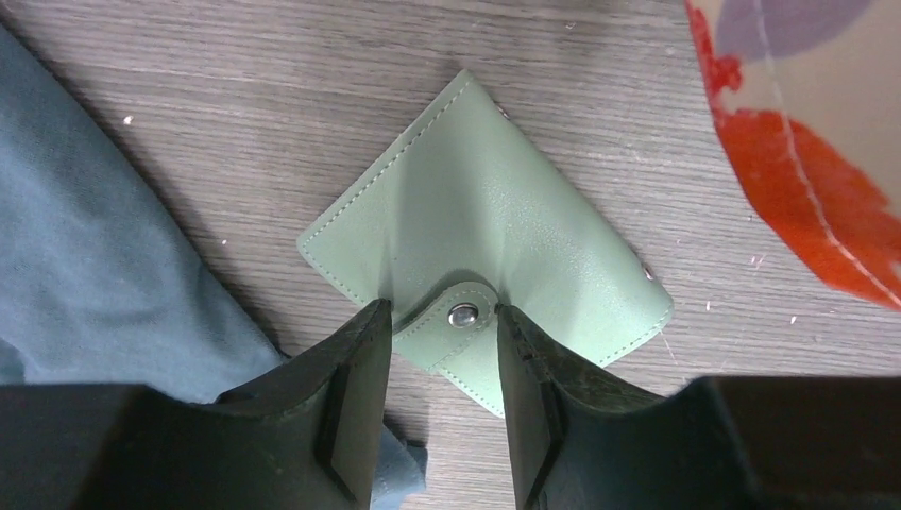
Hey, is the cloth @ (120, 313) within 3 inches of your fingertips right now?
No

how much further does the gripper need to advance to be level with the sage-green card holder @ (461, 231)
I need it in inches.
The forward distance from the fingertips along the tool axis to the sage-green card holder @ (461, 231) is 0.7 inches.

